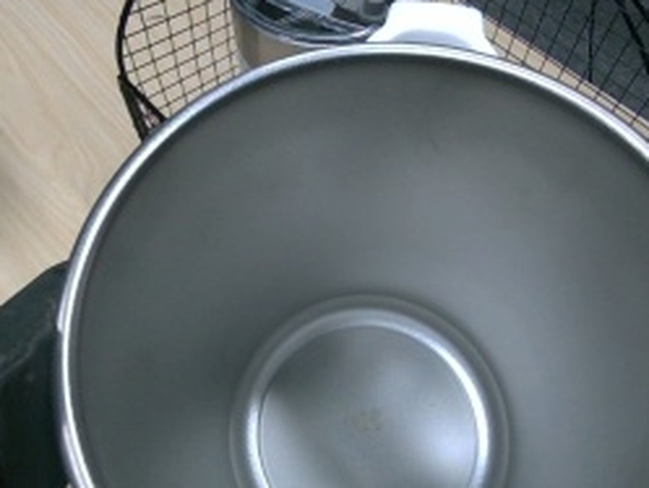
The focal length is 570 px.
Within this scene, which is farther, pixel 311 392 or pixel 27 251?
pixel 27 251

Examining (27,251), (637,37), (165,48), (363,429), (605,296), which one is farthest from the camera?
(637,37)

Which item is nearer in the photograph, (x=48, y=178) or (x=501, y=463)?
(x=501, y=463)

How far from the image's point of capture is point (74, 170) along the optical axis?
0.410 meters

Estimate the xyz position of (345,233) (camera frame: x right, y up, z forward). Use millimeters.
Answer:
(4, 2, 102)

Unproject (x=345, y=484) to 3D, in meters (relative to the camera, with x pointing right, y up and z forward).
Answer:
(0.004, -0.043, 0.103)

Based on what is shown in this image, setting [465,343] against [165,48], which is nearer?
[465,343]

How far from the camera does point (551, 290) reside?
0.093 metres

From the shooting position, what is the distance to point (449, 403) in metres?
0.108

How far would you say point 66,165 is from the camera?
1.350ft

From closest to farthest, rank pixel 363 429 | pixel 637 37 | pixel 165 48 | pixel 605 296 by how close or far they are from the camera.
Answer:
pixel 605 296
pixel 363 429
pixel 165 48
pixel 637 37

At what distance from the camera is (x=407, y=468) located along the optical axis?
0.339 feet

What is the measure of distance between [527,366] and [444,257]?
24 mm

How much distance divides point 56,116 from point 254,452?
0.406 metres

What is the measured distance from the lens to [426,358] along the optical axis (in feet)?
0.367

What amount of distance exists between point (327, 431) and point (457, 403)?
0.083 ft

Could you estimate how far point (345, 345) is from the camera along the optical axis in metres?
0.114

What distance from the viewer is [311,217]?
9.9cm

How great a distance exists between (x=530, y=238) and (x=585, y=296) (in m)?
0.012

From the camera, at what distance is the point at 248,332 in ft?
0.344

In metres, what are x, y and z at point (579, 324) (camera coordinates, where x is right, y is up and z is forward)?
(0.041, -0.013, 0.090)

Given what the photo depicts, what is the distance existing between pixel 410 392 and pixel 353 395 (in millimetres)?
11
